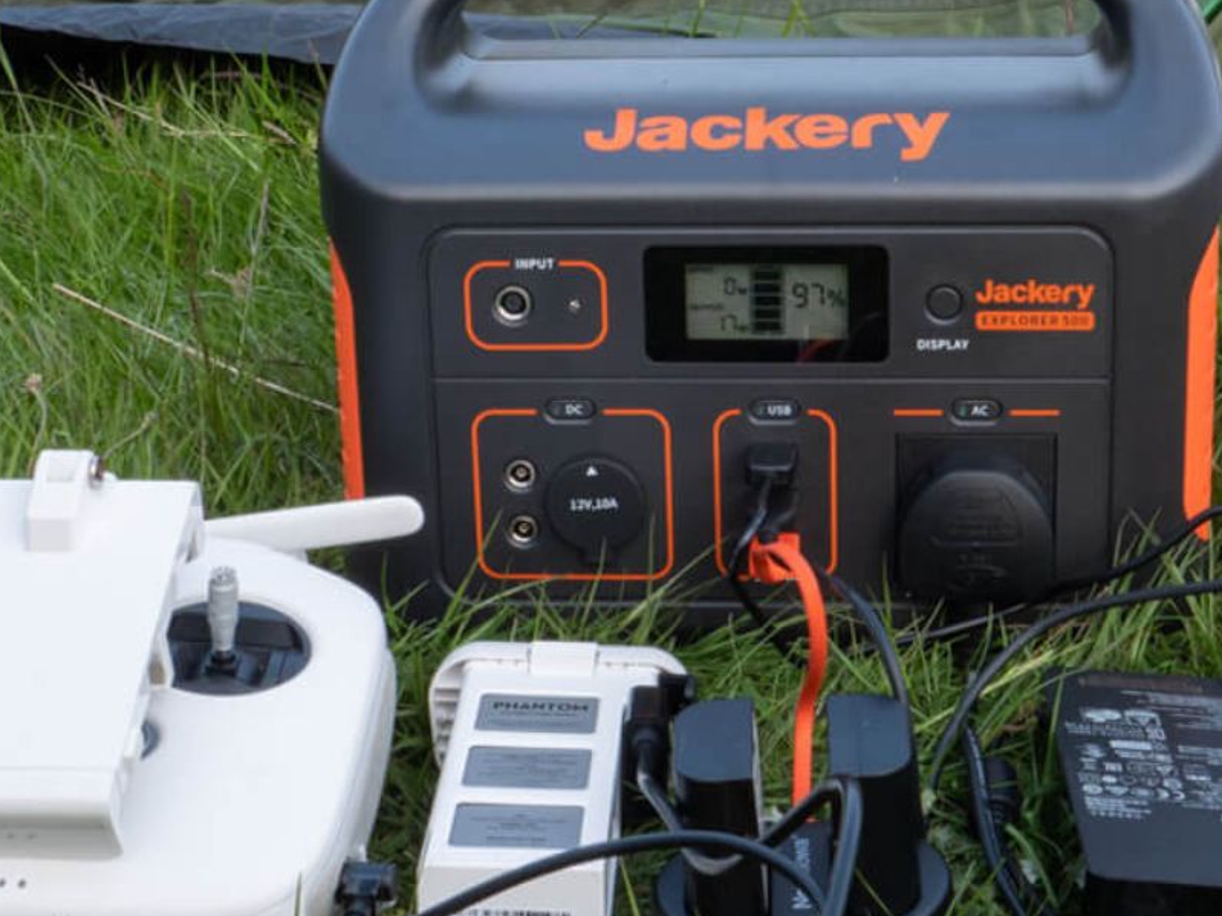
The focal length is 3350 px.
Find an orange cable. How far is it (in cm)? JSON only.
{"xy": [815, 626], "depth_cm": 103.4}
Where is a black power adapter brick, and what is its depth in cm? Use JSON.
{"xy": [1178, 815], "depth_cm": 99.4}
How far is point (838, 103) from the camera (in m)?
1.09
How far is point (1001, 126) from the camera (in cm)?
107.7
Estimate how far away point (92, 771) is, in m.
0.92
